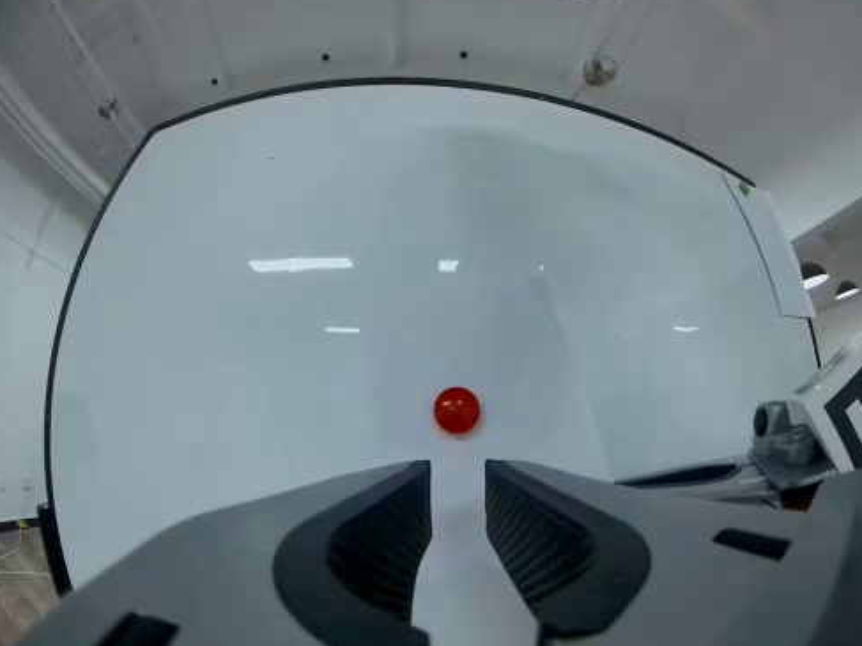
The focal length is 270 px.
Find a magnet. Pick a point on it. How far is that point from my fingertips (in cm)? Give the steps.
Where the fingertips would meet: at (489, 450), depth ≈ 11.0 cm
Magnet: at (457, 409), depth ≈ 16.6 cm
Ahead = object depth - fingertip depth = 16.6 - 11.0 = 5.6 cm
Right of the fingertips ≈ -1.7 cm
Down from the fingertips ≈ -0.1 cm
Straight-line distance = sqrt(ahead^2 + right^2 + down^2) = sqrt(5.6^2 + (-1.7)^2 + (-0.1)^2) = 5.9 cm
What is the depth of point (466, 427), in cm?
16.5
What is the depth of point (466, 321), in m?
0.193
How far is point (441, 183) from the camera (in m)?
0.224
